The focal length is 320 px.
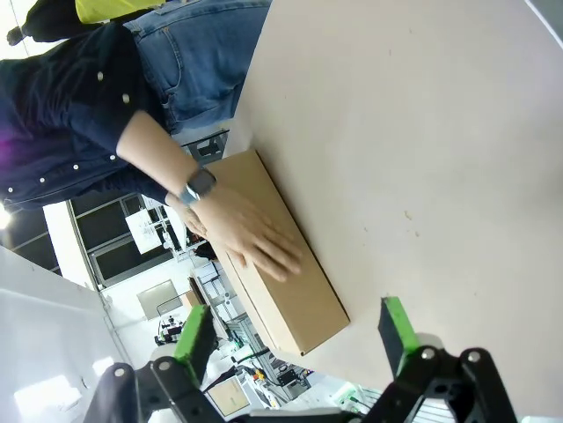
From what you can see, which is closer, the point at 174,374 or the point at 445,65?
the point at 174,374

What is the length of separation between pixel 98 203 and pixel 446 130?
6292 millimetres

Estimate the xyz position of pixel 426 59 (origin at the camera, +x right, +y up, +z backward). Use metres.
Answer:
(0.116, 0.131, -0.223)

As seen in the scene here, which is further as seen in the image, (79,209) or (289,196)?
(79,209)

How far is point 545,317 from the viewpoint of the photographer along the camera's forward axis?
0.203 metres

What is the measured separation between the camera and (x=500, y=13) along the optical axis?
0.496 feet

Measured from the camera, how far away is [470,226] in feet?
0.830

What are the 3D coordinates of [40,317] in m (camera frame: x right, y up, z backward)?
(-2.708, -1.094, -2.653)

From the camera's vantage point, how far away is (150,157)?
50.2 cm

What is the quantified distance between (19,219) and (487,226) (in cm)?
647.2

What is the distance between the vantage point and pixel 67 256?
477.0 cm

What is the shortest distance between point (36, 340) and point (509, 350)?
12.014ft

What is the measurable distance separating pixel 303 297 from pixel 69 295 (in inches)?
182.58

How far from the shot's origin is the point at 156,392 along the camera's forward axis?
0.295ft

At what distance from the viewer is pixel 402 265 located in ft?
1.159

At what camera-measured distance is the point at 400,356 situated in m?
0.101

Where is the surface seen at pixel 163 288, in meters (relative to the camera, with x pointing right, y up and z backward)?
(-2.380, -1.363, -5.794)

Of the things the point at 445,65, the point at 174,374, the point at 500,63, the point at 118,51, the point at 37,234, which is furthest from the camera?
the point at 37,234

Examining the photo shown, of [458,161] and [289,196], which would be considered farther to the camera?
[289,196]

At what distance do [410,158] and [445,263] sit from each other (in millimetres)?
111

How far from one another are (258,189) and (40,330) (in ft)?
11.528

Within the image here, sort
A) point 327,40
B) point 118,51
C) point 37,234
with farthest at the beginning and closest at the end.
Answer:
point 37,234 > point 118,51 > point 327,40

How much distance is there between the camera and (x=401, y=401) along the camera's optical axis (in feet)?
0.239
